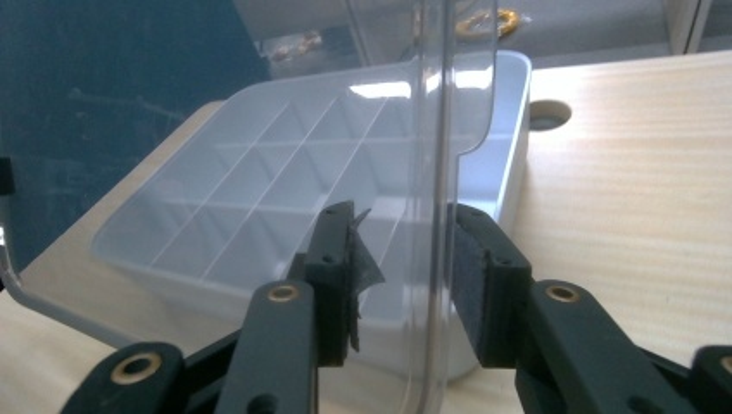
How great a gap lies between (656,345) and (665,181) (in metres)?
0.121

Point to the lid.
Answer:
(453, 78)

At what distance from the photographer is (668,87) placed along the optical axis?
0.312 meters

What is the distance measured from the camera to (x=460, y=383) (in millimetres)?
215

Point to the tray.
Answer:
[510,130]

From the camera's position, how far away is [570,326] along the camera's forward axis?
62 millimetres

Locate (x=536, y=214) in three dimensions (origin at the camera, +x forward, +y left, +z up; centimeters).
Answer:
(27.3, -12.6, -0.5)

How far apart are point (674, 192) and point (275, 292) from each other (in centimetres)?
28.6

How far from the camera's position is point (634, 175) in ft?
0.878

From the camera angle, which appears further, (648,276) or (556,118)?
(556,118)

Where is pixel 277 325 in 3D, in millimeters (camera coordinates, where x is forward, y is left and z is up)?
(63, 15, -20)

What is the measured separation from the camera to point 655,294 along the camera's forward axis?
21.2cm

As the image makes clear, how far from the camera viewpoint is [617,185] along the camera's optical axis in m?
0.267

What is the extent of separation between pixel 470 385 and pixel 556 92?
0.934 ft

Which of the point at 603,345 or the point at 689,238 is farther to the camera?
the point at 689,238

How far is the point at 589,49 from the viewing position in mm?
1238

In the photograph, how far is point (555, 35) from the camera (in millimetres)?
1360

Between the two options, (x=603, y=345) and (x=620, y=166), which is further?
(x=620, y=166)

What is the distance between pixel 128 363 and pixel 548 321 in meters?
0.068
